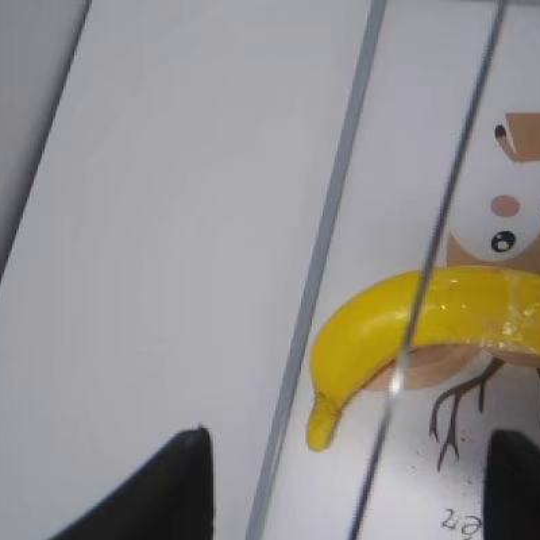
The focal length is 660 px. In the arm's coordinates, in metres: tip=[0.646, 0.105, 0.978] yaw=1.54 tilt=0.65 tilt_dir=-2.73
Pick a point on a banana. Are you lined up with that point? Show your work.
Banana: pixel (500, 309)
Spot straight below the gripper: (473, 467)
Offset right in the picture ≈ 0.017 m
Offset up in the picture ≈ 0.065 m
Picture right, in the arm's axes = (cos(yaw), sin(yaw)) = (cos(1.54), sin(1.54)) = (0.031, 1.000)
Picture up, in the arm's axes = (-sin(yaw), cos(yaw)) = (-1.000, 0.031)
Move = offset right × picture right + offset up × picture up = 0.017 × (0.031, 1.000) + 0.065 × (-1.000, 0.031) = (-0.064, 0.019) m
Target = tip + move = (0.646, 0.105) + (-0.064, 0.019) = (0.582, 0.124) m
Distance to move = √((-0.064)² + 0.019²) = 0.067 m
Lined up (within 0.02 m)? 0.067 ≥ 0.02, so no
